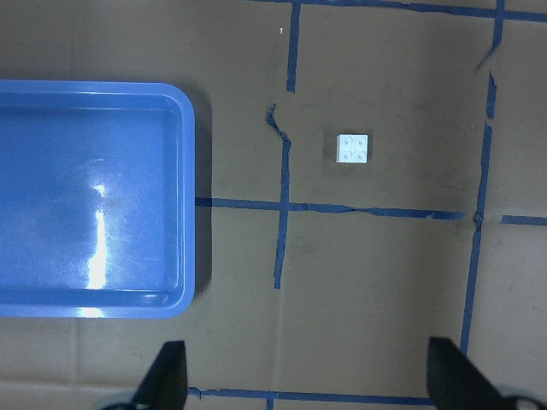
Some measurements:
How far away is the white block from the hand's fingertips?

32.5 centimetres.

